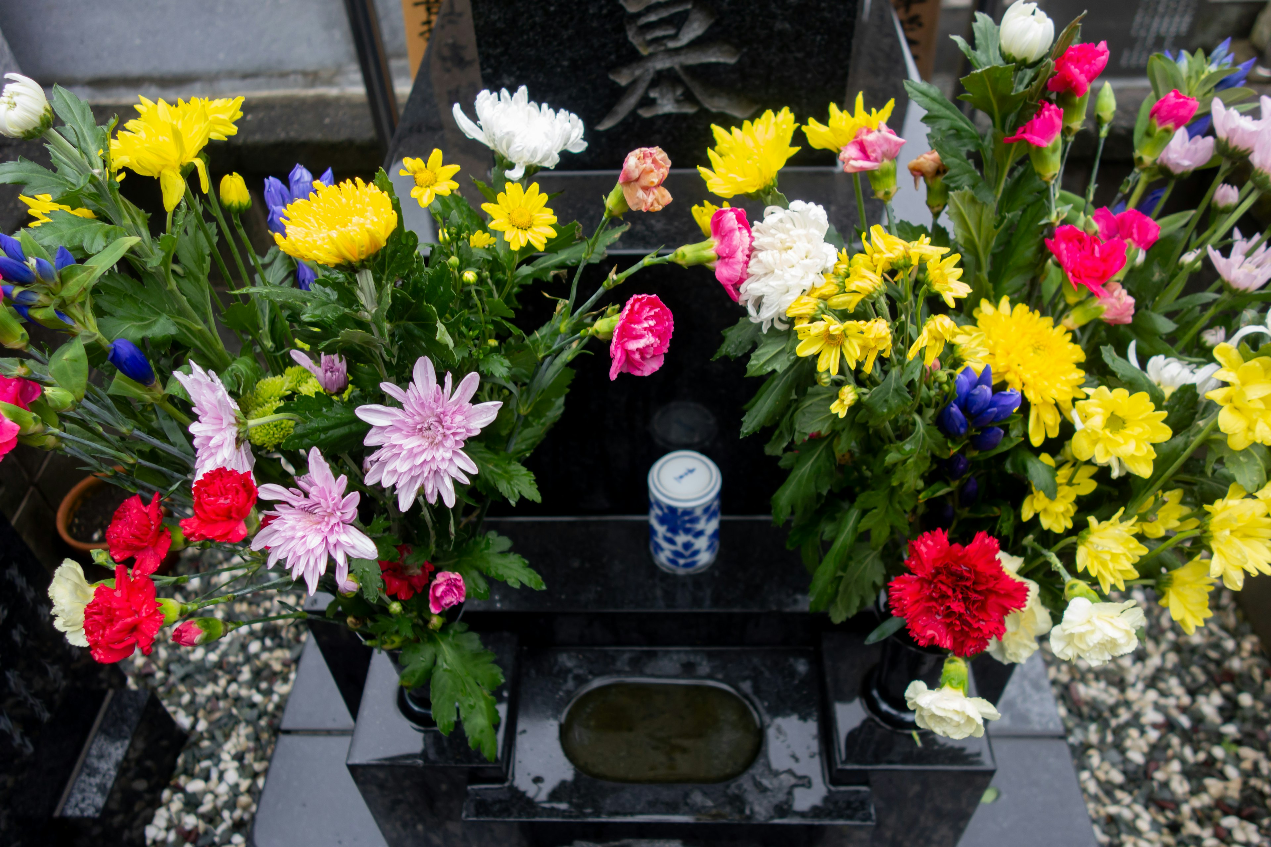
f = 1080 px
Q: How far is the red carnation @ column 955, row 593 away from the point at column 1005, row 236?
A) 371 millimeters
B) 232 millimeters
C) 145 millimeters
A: B
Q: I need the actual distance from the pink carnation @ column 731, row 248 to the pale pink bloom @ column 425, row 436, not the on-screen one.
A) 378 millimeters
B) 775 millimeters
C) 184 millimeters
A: C
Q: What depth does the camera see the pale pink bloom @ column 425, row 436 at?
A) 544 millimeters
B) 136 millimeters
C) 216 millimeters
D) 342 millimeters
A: A
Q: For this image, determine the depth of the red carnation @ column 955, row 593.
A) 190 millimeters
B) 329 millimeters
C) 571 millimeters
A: C
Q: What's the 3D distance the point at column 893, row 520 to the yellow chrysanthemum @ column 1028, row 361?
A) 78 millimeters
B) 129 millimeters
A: B
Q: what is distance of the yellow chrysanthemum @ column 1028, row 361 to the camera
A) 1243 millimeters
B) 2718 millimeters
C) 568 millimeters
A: C
